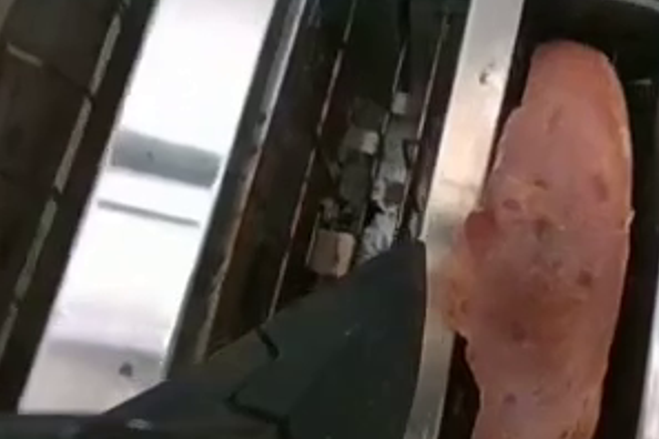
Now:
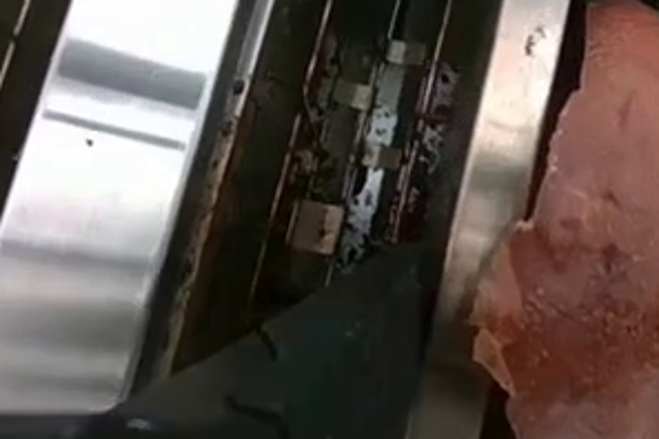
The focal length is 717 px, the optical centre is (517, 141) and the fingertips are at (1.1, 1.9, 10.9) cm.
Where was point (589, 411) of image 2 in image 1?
[529, 350]
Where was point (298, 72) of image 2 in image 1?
[312, 115]
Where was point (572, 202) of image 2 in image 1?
[511, 188]
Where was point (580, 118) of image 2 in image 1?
[519, 126]
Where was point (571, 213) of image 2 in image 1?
[510, 196]
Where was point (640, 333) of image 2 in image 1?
[565, 285]
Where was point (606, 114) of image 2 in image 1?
[540, 122]
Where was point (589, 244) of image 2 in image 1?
[524, 219]
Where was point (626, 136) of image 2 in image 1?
[555, 137]
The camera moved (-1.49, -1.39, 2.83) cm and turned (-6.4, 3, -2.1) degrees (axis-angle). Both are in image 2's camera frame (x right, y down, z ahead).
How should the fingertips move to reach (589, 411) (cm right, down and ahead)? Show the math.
In image 1: (529, 350)
Lens distortion: small
With the camera's turn undone = (529, 350) rotated by (6.4, -3, 2.1) degrees = (486, 265)
Parallax in y = 265 - 411 = -146 px
Pixels from centre = 265 - 141 = 124 px
Depth = (focal length * move down - pixels from centre * move ahead) / parallax = (717 * (-1.39) - 124 * 2.83) / (-146) = (-996.63 - 350.92) / (-146) = -1347.55 / (-146) = 9.2 cm
Right of the camera = (x - centre x) * depth / focal length = (589 - 517) * 9.2 / 717 = 0.9 cm
Down from the camera = (y - centre y) * depth / focal length = (411 - 141) * 9.2 / 717 = 3.5 cm
Offset = (right, down, depth) - fingertips = (0.9, 3.5, 9.2) - (1.1, 1.9, 10.9) = (-0.2, 1.6, -1.7) cm
Between the fingers? yes
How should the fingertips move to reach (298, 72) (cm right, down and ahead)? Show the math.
In image 1: (312, 115)
Lens distortion: small
With the camera's turn undone = (312, 115) rotated by (6.4, -3, 2.1) degrees = (271, 25)
Parallax in y = 25 - 72 = -47 px
Pixels from centre = 25 - 141 = -116 px
Depth = (focal length * move down - pixels from centre * move ahead) / parallax = (717 * (-1.39) - (-116) * 2.83) / (-47) = (-996.63 - (-328.28)) / (-47) = -668.35 / (-47) = 14.2 cm
Right of the camera = (x - centre x) * depth / focal length = (298 - 517) * 14.2 / 717 = -4.3 cm
Down from the camera = (y - centre y) * depth / focal length = (72 - 141) * 14.2 / 717 = -1.4 cm
Offset = (right, down, depth) - fingertips = (-4.3, -1.4, 14.2) - (1.1, 1.9, 10.9) = (-5.4, -3.3, 3.3) cm
Between the fingers? no
